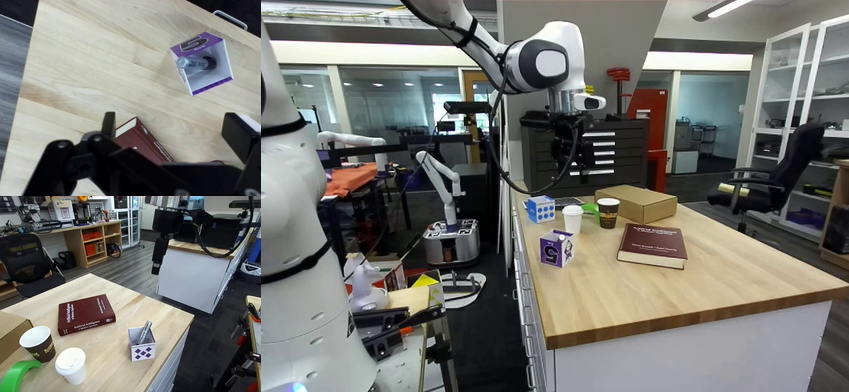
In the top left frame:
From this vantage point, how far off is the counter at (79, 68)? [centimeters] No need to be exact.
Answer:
Approx. 43 centimeters
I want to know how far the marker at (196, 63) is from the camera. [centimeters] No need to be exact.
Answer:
Approx. 35 centimeters
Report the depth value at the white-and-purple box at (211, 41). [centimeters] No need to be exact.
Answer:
Approx. 34 centimeters
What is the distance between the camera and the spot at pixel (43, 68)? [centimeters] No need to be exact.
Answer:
Approx. 42 centimeters
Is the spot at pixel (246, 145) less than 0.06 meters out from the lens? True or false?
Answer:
False
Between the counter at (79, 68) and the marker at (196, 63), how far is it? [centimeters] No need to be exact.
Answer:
Approx. 24 centimeters
